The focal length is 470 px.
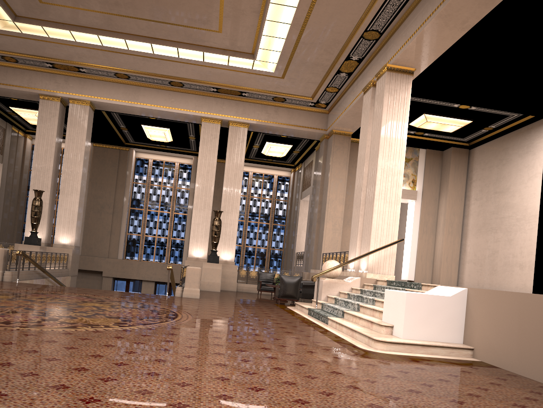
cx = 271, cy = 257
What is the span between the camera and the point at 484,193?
17014mm

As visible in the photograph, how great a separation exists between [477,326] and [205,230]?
12412mm

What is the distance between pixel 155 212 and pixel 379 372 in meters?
21.2

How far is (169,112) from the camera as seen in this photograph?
17.3m

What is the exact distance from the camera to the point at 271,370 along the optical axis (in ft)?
14.6

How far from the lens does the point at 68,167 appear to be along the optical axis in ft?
55.3

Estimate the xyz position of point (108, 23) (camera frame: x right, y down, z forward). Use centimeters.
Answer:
(-463, -665, 1327)

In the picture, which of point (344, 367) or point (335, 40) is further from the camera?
point (335, 40)

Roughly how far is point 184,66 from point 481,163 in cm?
1123

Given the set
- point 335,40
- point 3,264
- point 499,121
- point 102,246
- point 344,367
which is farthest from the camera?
point 102,246

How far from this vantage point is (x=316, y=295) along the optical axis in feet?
35.6

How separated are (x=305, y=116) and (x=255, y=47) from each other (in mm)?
4514

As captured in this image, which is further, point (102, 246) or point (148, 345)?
point (102, 246)

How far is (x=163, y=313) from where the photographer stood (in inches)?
322

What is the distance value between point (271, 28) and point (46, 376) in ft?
37.8

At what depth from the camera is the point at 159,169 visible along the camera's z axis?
80.4 feet

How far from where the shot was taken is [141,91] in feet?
56.0

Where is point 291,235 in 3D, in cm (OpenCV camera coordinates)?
(103, -117, 2409)

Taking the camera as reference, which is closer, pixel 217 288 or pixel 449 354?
pixel 449 354

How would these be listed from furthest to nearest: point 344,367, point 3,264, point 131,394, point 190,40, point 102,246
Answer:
point 102,246
point 190,40
point 3,264
point 344,367
point 131,394

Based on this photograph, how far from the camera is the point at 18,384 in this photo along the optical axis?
10.4 ft

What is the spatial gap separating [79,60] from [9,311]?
1210 cm

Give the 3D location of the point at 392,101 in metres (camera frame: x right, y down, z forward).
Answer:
(3.04, -3.93, 11.78)
